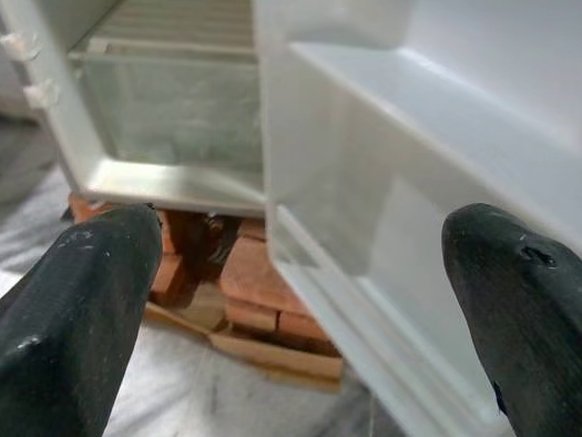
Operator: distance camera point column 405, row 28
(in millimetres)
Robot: 355 mm
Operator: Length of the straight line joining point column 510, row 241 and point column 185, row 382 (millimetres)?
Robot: 801 mm
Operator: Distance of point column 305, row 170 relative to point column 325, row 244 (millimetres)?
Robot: 97 mm
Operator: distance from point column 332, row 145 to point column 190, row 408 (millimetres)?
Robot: 532 mm
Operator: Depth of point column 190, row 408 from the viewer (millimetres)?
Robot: 766 mm
